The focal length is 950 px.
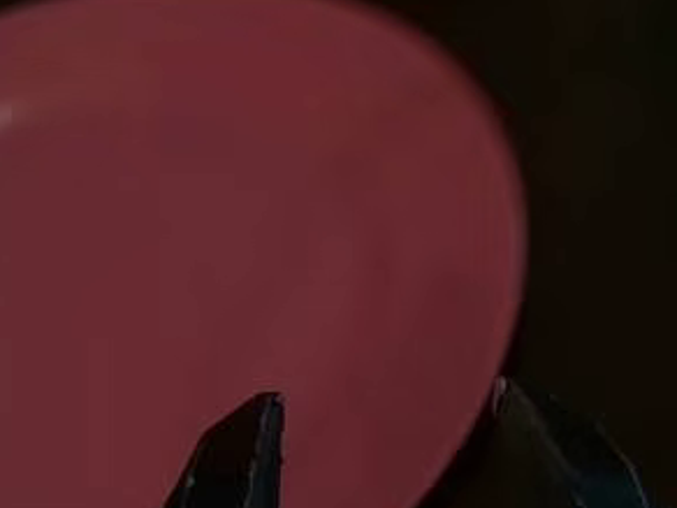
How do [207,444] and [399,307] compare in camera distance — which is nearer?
[207,444]

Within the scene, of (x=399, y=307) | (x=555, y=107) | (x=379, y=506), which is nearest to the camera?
(x=379, y=506)

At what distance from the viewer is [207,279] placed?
7.85 inches

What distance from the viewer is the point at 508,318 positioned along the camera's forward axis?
15.9 cm

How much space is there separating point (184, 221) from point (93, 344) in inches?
1.38

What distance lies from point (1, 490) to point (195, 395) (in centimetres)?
4.1

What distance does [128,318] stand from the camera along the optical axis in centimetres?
19.7

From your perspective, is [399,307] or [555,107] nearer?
[399,307]

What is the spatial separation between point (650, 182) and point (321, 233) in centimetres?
7.6

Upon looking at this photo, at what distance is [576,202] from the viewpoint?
8.38 inches

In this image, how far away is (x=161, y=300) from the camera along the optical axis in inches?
7.81

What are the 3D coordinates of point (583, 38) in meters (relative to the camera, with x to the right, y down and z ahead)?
(0.063, -0.055, 0.246)

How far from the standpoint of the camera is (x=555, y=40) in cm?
24.7

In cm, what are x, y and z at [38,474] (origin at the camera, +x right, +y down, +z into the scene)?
(-5.7, 4.2, 17.6)

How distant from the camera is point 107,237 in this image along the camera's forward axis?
21.3cm

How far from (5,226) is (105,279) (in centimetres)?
3.4

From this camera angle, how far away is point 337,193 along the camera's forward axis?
0.199 metres

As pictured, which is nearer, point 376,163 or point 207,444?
point 207,444

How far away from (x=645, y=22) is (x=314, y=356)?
0.438 ft

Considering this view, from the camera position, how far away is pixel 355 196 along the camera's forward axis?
19.6cm

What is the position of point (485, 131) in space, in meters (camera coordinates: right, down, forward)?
(0.028, -0.023, 0.184)

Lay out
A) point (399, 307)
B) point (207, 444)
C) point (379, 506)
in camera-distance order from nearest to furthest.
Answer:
point (207, 444) → point (379, 506) → point (399, 307)

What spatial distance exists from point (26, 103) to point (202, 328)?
8.9 cm
